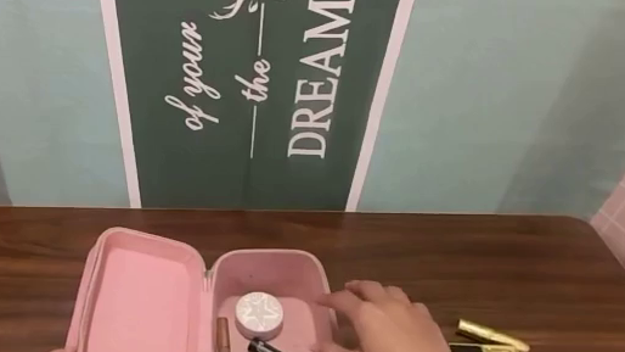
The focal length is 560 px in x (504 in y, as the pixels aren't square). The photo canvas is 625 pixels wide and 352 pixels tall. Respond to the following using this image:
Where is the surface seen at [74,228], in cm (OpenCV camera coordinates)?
(-33.2, 8.5, 74.9)

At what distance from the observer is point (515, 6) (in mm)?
626

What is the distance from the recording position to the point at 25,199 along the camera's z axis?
0.74m

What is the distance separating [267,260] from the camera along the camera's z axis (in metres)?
0.65

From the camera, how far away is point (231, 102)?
2.188ft

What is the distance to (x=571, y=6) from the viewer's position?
0.64 metres

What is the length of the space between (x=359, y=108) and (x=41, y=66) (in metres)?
0.38

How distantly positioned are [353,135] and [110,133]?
12.23 inches

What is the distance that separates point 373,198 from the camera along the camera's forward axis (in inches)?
32.85

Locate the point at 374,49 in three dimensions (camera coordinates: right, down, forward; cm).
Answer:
(6.8, -15.6, 64.1)

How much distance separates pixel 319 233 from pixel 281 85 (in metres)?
0.25

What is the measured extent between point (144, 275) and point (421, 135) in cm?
39.5

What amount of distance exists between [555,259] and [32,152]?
709 millimetres

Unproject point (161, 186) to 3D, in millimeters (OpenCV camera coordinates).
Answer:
(-210, 18, 766)

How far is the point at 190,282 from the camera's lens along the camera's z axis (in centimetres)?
60.7

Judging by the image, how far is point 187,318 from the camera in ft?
1.94

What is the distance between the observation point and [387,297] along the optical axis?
0.53m
